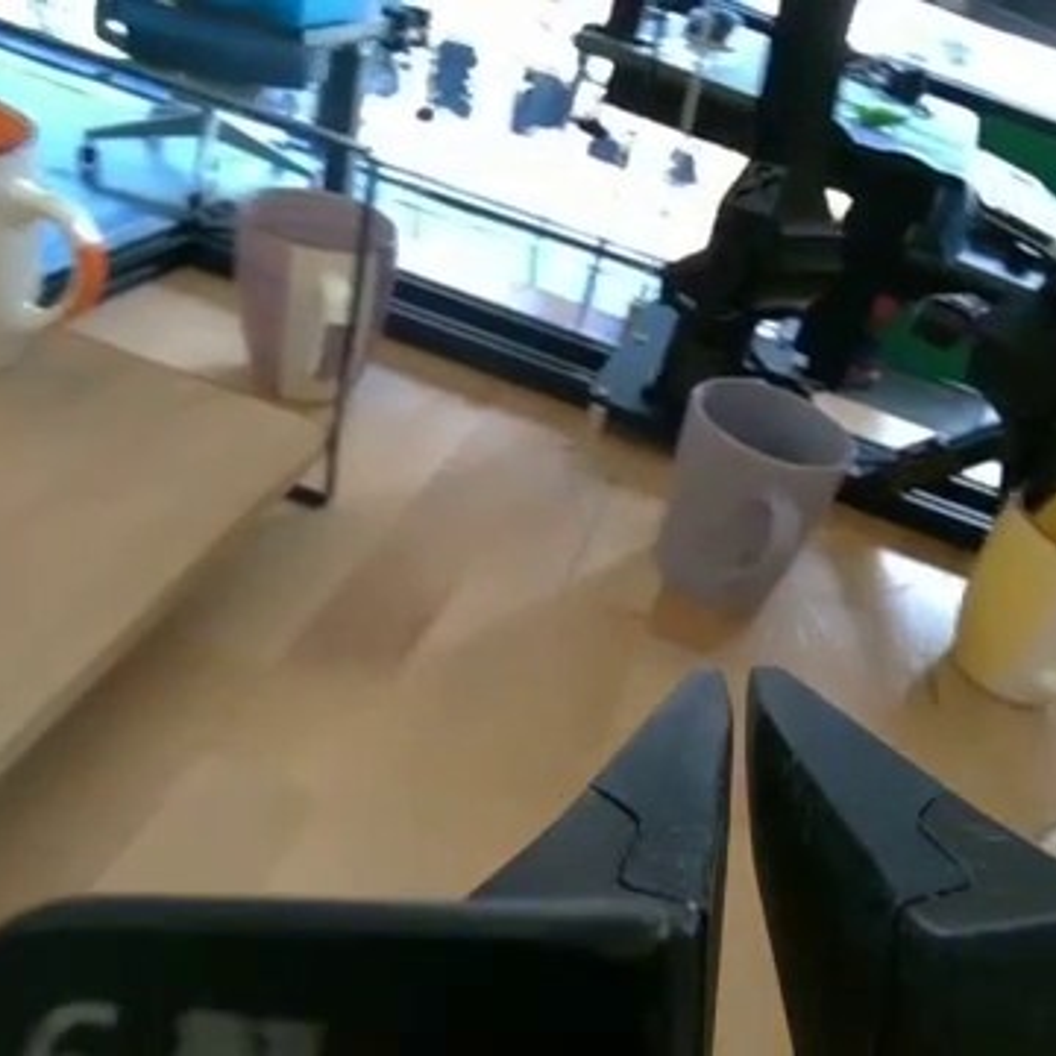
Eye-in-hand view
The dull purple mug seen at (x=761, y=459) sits 18 inches from the camera.
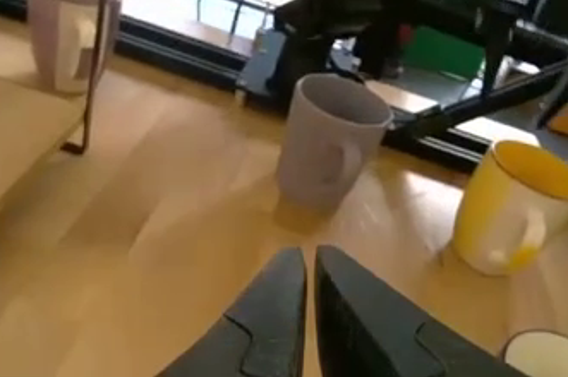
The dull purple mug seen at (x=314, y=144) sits 18 inches from the camera.
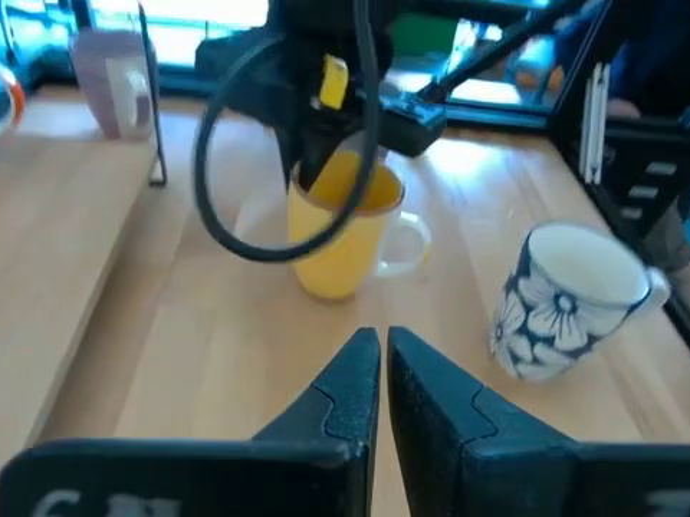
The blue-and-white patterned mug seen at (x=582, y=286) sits 12 inches from the camera.
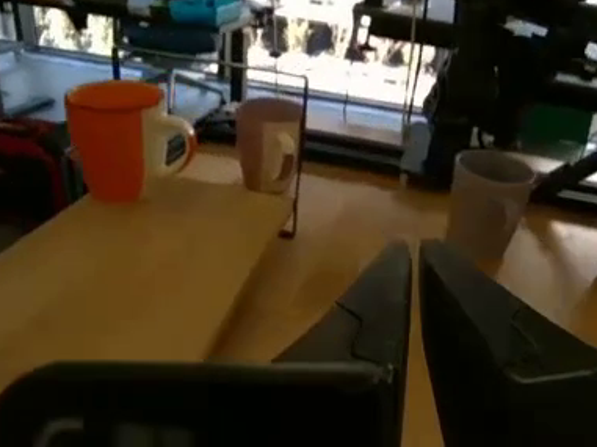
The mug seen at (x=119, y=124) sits 18 inches from the camera.
